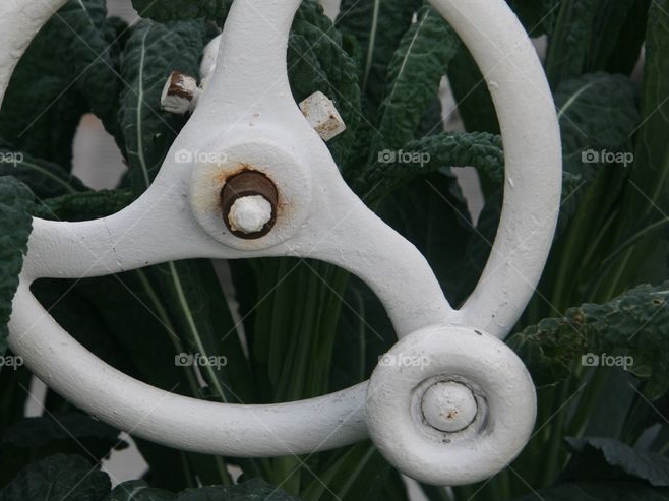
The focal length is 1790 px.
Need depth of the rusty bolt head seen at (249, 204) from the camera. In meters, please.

0.737 m.

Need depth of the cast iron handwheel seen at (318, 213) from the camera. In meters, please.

0.769 m.

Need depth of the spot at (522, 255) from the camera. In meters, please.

0.766 m.

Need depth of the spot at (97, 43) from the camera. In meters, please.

0.936 m.

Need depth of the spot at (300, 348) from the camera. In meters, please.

0.914 m.

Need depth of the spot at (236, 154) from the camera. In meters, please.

0.748 m.

